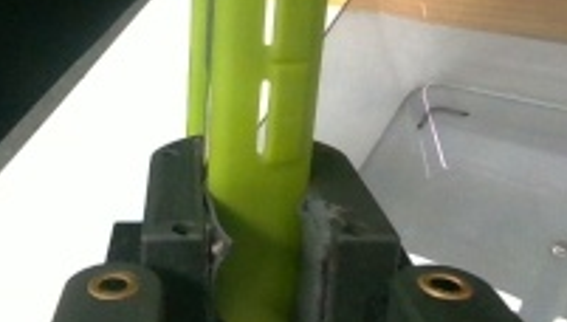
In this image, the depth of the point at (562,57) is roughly 0.350 m.
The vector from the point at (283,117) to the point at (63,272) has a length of 0.357 m.
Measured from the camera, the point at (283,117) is 0.085 m away.
